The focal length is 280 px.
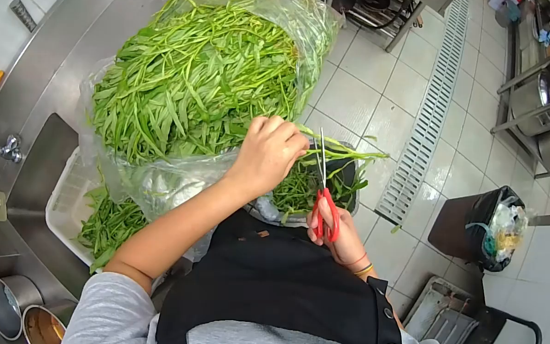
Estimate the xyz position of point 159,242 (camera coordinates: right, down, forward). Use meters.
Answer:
(-0.158, 0.101, 0.361)

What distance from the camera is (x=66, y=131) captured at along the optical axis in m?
0.66

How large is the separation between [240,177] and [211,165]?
0.568 ft

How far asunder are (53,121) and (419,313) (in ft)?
5.64

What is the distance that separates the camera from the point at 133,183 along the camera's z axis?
21.87 inches

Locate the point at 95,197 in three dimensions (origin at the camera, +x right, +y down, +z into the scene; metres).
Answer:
(-0.580, 0.093, 0.786)

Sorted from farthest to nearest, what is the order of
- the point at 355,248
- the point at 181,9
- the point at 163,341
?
the point at 181,9
the point at 355,248
the point at 163,341

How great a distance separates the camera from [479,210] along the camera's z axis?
106.4 centimetres

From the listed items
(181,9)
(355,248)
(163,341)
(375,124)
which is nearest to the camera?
(163,341)

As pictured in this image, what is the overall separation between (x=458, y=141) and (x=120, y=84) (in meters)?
1.79

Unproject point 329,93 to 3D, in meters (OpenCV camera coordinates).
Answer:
(0.298, -0.420, 1.475)

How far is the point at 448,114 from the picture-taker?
1521 millimetres

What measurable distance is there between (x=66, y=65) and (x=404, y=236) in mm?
1658

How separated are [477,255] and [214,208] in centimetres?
118.3

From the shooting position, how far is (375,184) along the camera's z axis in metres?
1.42

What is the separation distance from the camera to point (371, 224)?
1413 mm

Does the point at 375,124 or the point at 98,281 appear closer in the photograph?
the point at 98,281

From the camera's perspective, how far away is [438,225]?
1.36 metres

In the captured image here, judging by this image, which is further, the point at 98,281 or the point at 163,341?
the point at 98,281

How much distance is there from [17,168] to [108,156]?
1.205ft

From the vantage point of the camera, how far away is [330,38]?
584mm

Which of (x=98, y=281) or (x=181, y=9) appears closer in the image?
(x=98, y=281)

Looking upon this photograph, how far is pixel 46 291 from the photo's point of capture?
0.52m
